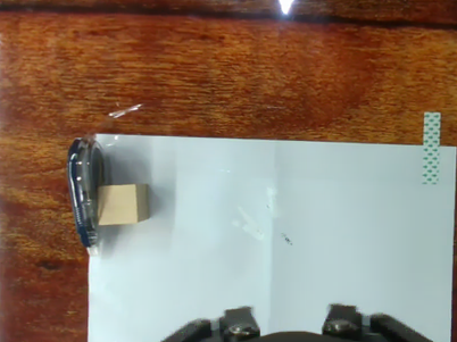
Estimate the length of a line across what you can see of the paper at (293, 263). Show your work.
Actual span ≈ 29.1 cm
Edges: (92, 257), (451, 269)
Span in the image = sqrt((451 - 92)^2 + (269 - 257)^2) = 359 px
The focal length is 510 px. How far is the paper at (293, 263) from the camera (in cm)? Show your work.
Depth = focal length * actual span / span in the image = 510 * 29.1 / 359 = 41.3 cm
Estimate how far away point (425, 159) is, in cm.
41.7
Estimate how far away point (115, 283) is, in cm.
41.8
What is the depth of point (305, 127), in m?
0.418
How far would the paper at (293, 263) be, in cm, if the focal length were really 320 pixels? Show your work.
Depth = focal length * actual span / span in the image = 320 * 29.1 / 359 = 25.9 cm
